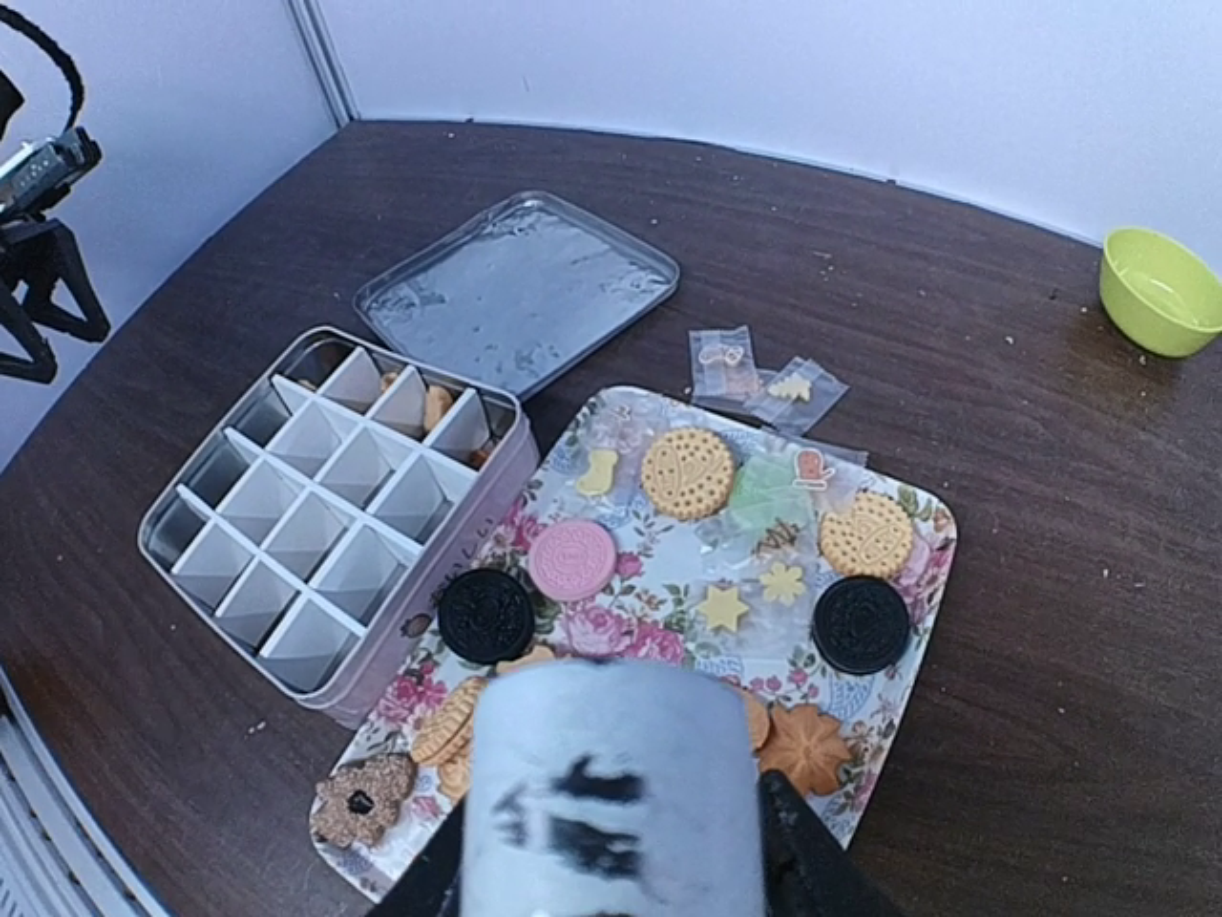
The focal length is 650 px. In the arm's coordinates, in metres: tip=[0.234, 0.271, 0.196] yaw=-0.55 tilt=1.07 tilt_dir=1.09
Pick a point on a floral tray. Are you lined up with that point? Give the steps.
Floral tray: pixel (646, 616)
Spot straight below the gripper: (630, 800)
Offset right in the image ≈ -0.016 m (measured parallel to the ground, though from here the point appears right of the landing spot)
Offset up in the image ≈ 0.108 m
Image right, in the arm's axes = (cos(yaw), sin(yaw)) = (cos(-0.55), sin(-0.55)) = (0.853, -0.523)
Image up, in the arm's axes = (-sin(yaw), cos(yaw)) = (0.523, 0.853)
Move = offset right · image right + offset up · image up = -0.016 · (0.853, -0.523) + 0.108 · (0.523, 0.853) = (0.043, 0.100) m
New position = tip + move = (0.234, 0.271) + (0.043, 0.100) = (0.277, 0.371) m
Length of the move = √(0.043² + 0.100²) = 0.109 m
Lined up (within 0.02 m)? 0.109 ≥ 0.02, so no
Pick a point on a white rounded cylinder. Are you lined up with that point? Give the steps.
White rounded cylinder: pixel (613, 803)
Spot straight below the gripper: (630, 800)
Offset right in the image ≈ 0.003 m
Offset up in the image ≈ -0.004 m
Image right, in the arm's axes = (cos(yaw), sin(yaw)) = (cos(-0.55), sin(-0.55)) = (0.853, -0.523)
Image up, in the arm's axes = (-sin(yaw), cos(yaw)) = (0.523, 0.853)
Move = offset right · image right + offset up · image up = 0.003 · (0.853, -0.523) + (-0.004) · (0.523, 0.853) = (0.000, -0.005) m
New position = tip + move = (0.234, 0.271) + (0.000, -0.005) = (0.234, 0.266) m
Length of the move = √(0.000² + (-0.005)²) = 0.005 m
Lined up (within 0.02 m)? 0.005 < 0.02, so yes
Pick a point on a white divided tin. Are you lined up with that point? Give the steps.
White divided tin: pixel (312, 530)
Spot straight below the gripper: (630, 800)
Offset right in the image ≈ -0.184 m
Offset up in the image ≈ 0.144 m
Image right, in the arm's axes = (cos(yaw), sin(yaw)) = (cos(-0.55), sin(-0.55)) = (0.853, -0.523)
Image up, in the arm's axes = (-sin(yaw), cos(yaw)) = (0.523, 0.853)
Move = offset right · image right + offset up · image up = -0.184 · (0.853, -0.523) + 0.144 · (0.523, 0.853) = (-0.082, 0.219) m
New position = tip + move = (0.234, 0.271) + (-0.082, 0.219) = (0.152, 0.490) m
Length of the move = √((-0.082)² + 0.219²) = 0.234 m
Lined up (within 0.02 m)? 0.234 ≥ 0.02, so no
